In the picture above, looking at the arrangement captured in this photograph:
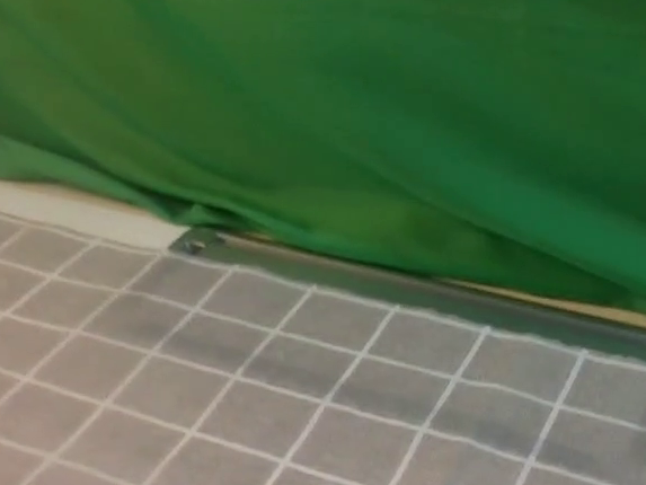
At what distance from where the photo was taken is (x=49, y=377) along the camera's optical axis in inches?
19.36

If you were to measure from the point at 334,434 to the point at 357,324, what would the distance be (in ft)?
0.257

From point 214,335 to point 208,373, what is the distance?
0.098 feet

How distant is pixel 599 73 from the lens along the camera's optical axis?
0.456 meters

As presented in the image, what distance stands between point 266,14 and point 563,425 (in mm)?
251

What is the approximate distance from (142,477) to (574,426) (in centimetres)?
18.6

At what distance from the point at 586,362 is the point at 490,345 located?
0.147 feet

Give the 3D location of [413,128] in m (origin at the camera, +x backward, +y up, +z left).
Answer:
(-0.512, 0.057, -0.045)

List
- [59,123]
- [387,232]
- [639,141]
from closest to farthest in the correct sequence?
[639,141], [387,232], [59,123]

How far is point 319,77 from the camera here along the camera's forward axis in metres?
0.526

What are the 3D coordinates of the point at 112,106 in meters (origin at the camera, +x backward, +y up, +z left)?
(-0.609, 0.079, 0.123)

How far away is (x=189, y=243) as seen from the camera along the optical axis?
582 mm

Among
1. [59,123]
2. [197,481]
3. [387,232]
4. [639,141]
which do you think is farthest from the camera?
[59,123]

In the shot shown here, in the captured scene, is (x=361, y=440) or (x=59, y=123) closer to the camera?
(x=361, y=440)

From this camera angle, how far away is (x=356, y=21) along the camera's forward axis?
19.76 inches

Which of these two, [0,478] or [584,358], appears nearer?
[0,478]

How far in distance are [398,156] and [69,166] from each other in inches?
8.94

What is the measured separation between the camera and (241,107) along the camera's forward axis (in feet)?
1.838

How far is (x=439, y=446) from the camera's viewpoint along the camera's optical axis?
1.409ft

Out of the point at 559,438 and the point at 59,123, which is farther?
the point at 59,123

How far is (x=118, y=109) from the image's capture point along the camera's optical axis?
60.7cm

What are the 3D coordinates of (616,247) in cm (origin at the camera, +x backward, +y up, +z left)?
(-48.2, -0.2, -13.8)

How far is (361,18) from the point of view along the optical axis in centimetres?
50.1
